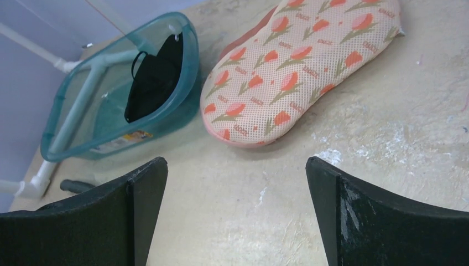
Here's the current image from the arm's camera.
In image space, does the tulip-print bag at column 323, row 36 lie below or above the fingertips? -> Above
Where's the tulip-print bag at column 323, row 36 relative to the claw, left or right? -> Right
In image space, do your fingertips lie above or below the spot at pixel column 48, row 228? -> Above
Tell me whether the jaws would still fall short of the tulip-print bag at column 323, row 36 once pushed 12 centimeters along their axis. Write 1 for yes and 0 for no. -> 1
